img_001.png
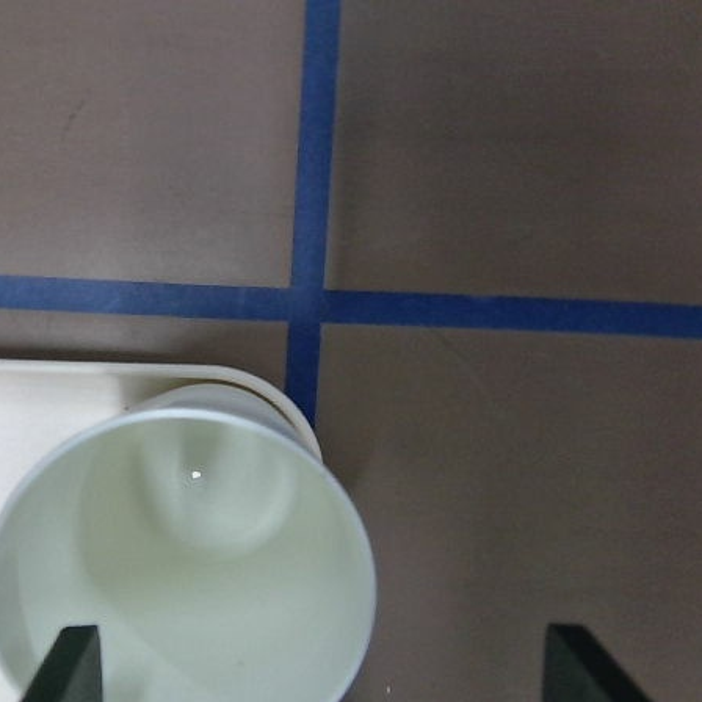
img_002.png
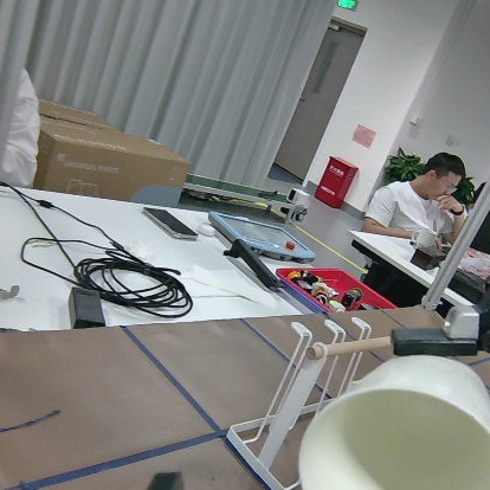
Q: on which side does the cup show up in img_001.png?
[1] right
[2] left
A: 2
